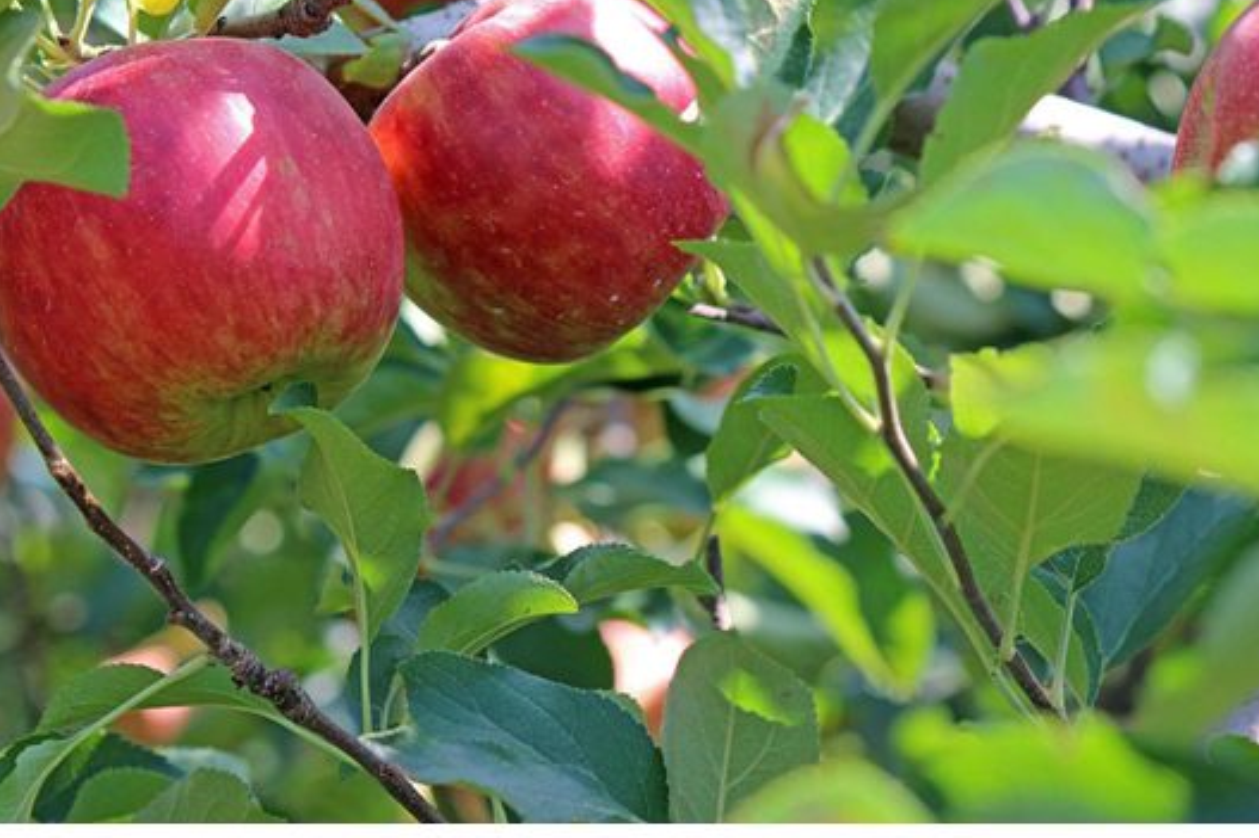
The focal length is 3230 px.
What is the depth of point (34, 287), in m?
0.633
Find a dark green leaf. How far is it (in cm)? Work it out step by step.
Pixel: (529, 743)
Edge pixels: (407, 698), (662, 791)
Apparent span = sqrt((662 - 407)**2 + (791 - 698)**2) = 271 px
Real span ~ 5.1 cm
Depth = focal length * real span / apparent span = 3230 * 5.1 / 271 = 60.8 cm
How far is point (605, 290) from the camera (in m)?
0.682
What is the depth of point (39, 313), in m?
0.636
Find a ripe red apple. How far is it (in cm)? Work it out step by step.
Pixel: (201, 254)
Edge pixels: (68, 416), (330, 91)
Apparent span = sqrt((330 - 68)**2 + (416 - 91)**2) = 417 px
Real span ~ 8.1 cm
Depth = focal length * real span / apparent span = 3230 * 8.1 / 417 = 62.7 cm
